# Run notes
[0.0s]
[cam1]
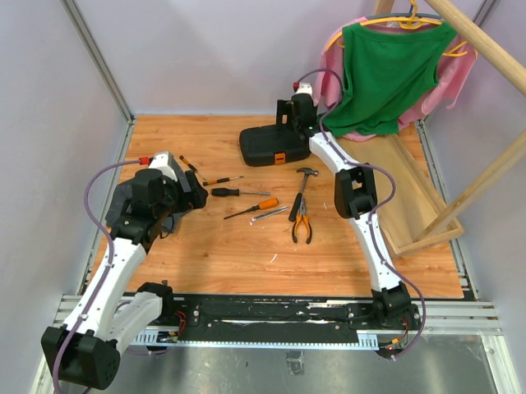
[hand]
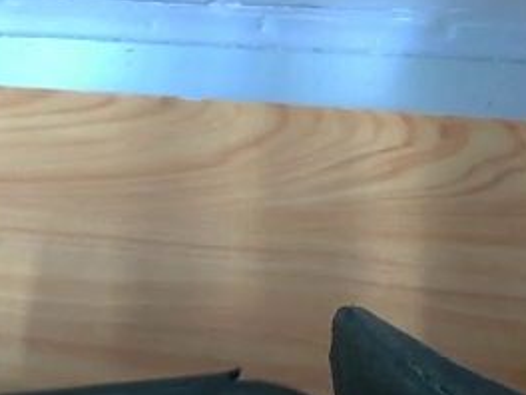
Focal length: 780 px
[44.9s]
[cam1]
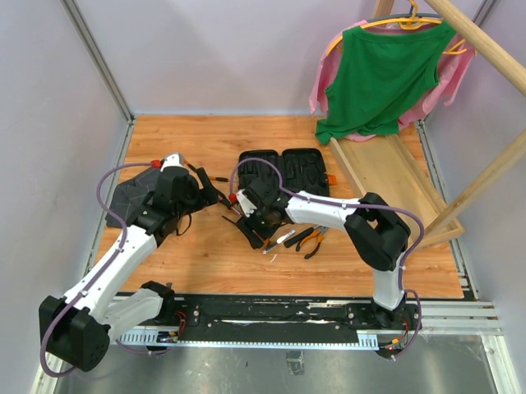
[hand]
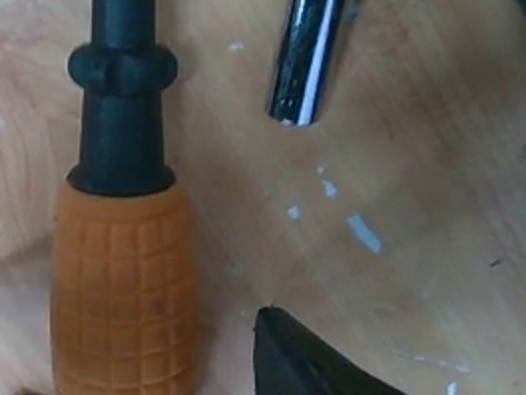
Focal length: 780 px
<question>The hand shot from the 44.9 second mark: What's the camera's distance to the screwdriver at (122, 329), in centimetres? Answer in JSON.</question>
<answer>{"answer_cm": 12.8}</answer>
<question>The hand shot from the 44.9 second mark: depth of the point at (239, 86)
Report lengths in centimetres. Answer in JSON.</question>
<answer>{"answer_cm": 13.6}</answer>
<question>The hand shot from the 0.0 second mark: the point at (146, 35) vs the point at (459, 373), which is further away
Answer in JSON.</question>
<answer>{"answer": "point at (146, 35)"}</answer>
